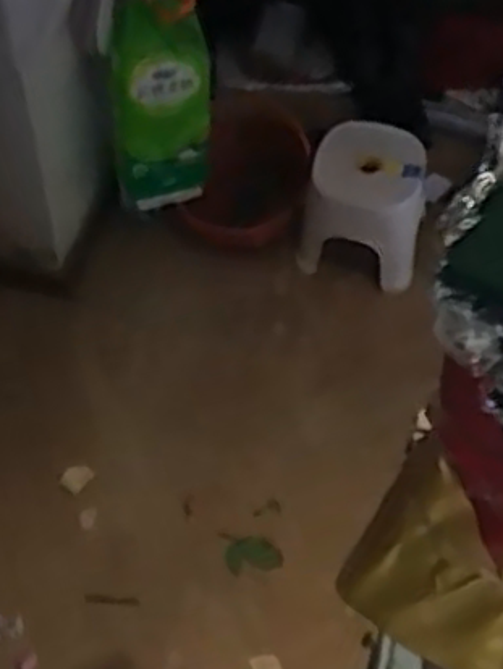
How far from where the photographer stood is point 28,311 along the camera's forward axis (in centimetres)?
181.2

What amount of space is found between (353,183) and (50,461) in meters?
0.692

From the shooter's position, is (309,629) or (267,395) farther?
(267,395)

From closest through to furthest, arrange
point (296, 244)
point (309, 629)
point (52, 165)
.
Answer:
1. point (309, 629)
2. point (52, 165)
3. point (296, 244)

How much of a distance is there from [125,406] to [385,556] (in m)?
1.132

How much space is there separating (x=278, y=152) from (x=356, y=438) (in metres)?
0.570

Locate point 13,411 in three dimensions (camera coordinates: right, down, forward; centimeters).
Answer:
(-39.3, 12.6, 171.5)

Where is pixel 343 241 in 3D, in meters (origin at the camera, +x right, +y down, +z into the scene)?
(0.160, -0.162, 1.782)

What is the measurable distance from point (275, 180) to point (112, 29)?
433mm

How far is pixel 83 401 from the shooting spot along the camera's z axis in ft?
5.646

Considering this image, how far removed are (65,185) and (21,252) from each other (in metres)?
0.167

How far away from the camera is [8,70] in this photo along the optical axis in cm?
147.6

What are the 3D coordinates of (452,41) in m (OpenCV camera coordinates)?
(0.388, -0.564, 1.934)

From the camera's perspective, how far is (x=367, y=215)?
177.0 cm

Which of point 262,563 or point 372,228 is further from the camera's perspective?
point 372,228

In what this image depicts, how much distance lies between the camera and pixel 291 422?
5.519 ft

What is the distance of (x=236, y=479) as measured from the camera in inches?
64.31

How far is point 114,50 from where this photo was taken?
162.6 cm

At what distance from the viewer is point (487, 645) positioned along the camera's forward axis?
60.9 cm

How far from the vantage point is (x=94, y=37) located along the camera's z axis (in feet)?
5.289

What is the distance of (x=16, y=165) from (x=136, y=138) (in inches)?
8.33

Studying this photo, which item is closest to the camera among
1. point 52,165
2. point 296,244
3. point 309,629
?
point 309,629

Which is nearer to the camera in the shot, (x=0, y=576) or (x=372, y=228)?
(x=0, y=576)
